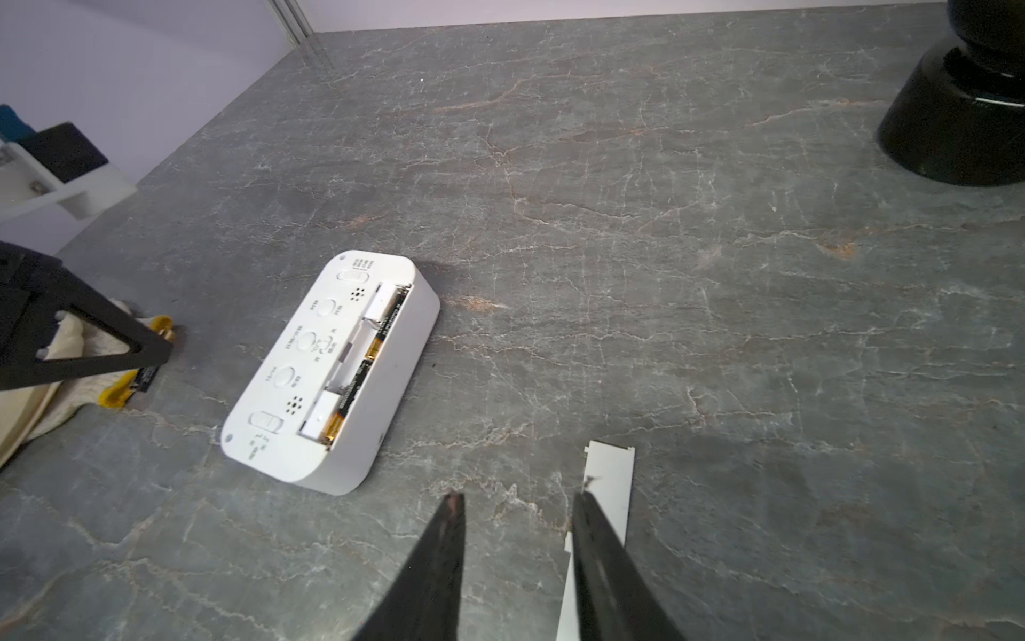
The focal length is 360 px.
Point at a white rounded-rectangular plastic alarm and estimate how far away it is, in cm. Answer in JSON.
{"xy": [311, 415], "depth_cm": 19.7}
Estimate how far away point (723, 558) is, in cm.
16.7
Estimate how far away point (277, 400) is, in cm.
20.5
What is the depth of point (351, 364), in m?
0.21
